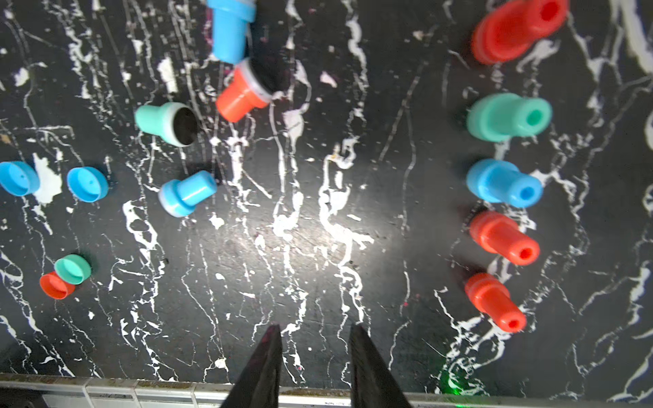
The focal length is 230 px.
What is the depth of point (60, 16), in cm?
15.2
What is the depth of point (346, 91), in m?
0.154
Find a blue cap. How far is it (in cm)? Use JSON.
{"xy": [87, 182], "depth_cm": 18.6}
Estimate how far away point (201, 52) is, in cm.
15.3
